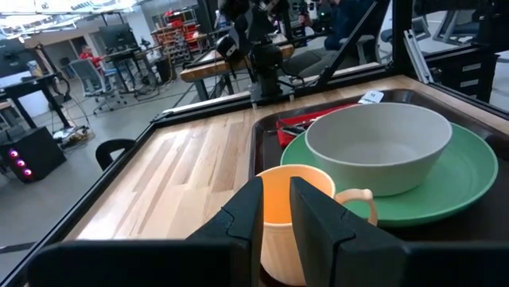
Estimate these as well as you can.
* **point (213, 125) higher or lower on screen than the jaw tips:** higher
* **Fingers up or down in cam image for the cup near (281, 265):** down
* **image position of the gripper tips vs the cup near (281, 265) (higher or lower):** higher
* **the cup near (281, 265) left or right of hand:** right
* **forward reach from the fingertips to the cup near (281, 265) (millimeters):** 75
